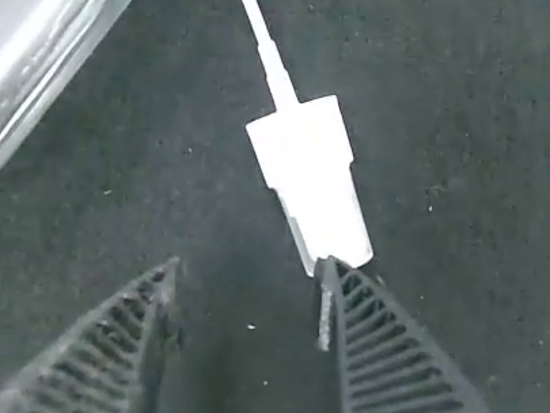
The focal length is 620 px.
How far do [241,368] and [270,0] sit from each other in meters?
0.093

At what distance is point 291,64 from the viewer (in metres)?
0.159

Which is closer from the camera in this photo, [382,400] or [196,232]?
[382,400]

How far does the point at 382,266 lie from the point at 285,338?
0.103 feet

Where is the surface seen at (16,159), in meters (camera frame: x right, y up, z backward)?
(-0.059, 0.011, -0.138)

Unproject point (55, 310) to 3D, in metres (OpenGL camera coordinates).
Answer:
(-0.049, -0.023, -0.136)

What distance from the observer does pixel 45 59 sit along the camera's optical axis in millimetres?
118

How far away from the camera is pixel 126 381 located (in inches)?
3.77

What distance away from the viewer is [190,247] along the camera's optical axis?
0.480 ft

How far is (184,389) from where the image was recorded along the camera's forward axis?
142 mm

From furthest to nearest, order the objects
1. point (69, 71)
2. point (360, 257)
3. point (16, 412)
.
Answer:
1. point (360, 257)
2. point (69, 71)
3. point (16, 412)

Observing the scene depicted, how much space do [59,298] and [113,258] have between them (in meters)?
0.015

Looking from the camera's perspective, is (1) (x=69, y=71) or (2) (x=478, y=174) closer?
(1) (x=69, y=71)

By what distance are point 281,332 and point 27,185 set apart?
0.226 ft

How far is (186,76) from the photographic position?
0.495 feet

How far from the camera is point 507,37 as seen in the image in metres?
0.180

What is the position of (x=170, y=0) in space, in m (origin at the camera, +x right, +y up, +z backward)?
(-0.026, 0.051, -0.152)

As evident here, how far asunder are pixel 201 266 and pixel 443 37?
9.3 centimetres

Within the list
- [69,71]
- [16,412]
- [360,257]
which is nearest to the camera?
[16,412]

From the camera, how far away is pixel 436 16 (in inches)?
6.85

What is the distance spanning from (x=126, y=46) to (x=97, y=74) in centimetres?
1.0

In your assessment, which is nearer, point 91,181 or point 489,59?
point 91,181

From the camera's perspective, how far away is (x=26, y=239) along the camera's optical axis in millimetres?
136
